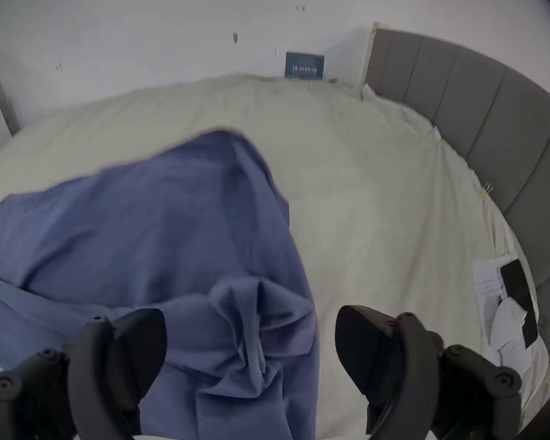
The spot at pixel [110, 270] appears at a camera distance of 17.0 centimetres.
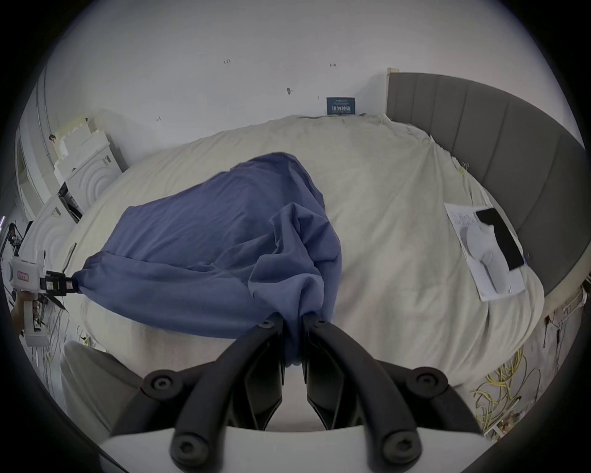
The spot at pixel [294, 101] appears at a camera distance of 86.1 centimetres.
